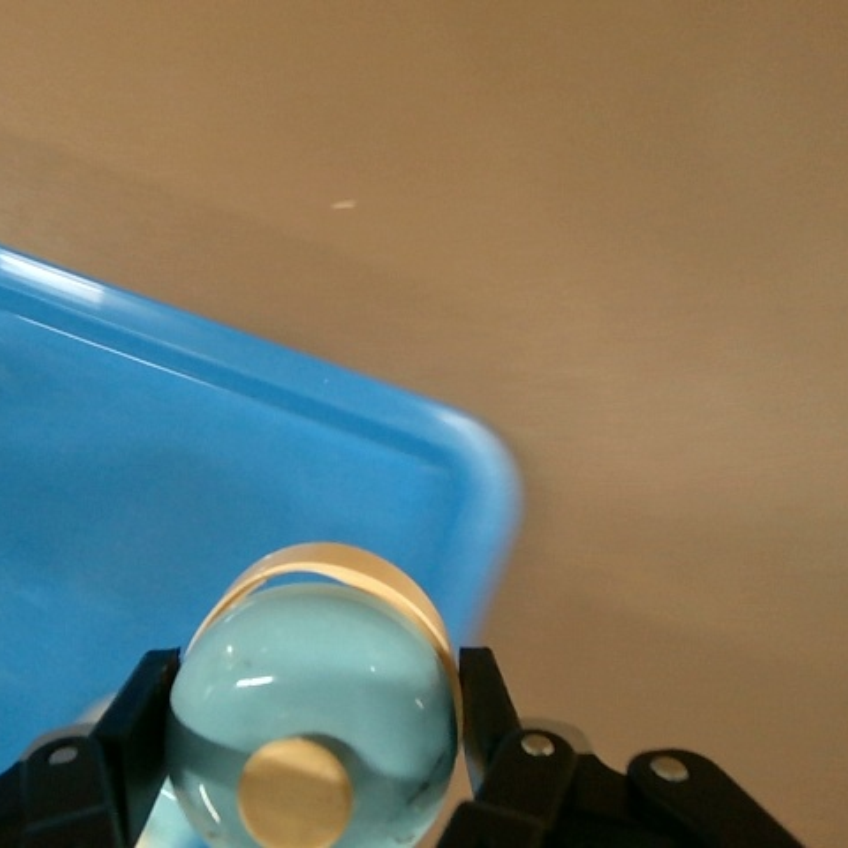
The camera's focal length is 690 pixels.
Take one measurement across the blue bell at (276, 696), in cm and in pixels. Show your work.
True size ≈ 5.6 cm
Endpoints: (170, 696), (460, 696)
Size in pixels = 460 - 170 = 290 px
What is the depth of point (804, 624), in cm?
28.5
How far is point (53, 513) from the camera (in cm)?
27.9
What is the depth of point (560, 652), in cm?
28.6
